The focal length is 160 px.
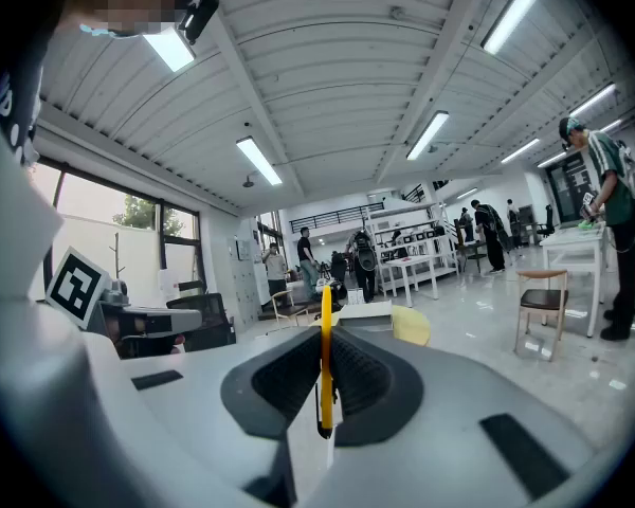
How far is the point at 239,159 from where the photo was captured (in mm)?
2260

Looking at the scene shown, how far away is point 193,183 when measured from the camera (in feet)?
8.101

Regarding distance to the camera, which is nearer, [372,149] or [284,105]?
[284,105]

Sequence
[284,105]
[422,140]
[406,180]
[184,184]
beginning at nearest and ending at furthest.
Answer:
[284,105] → [422,140] → [184,184] → [406,180]

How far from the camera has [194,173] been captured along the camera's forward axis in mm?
2206

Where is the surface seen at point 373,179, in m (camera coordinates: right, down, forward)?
(1.473, -1.988, 3.840)

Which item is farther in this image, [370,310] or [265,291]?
[265,291]

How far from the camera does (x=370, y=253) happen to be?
2798 mm

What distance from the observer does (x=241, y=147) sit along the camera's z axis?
5.177ft

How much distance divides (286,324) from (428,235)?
3.673m

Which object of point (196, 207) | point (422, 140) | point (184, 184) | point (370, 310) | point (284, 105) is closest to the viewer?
point (370, 310)

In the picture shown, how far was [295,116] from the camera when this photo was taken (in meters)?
1.673

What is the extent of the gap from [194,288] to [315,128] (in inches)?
142.38

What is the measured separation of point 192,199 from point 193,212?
466 millimetres

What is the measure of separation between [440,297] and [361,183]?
324.8cm

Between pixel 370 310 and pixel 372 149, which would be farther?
pixel 372 149

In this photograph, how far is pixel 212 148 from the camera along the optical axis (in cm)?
183.2

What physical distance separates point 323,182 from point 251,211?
85.24 inches

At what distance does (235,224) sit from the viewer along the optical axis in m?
4.071

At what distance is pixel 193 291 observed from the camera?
2.713 meters

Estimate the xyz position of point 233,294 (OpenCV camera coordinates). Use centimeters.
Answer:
(-166.3, 81.0, 291.0)

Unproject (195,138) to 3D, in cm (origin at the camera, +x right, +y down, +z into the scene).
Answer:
(-164.7, -152.3, 152.3)

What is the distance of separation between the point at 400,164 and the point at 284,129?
285.3 cm
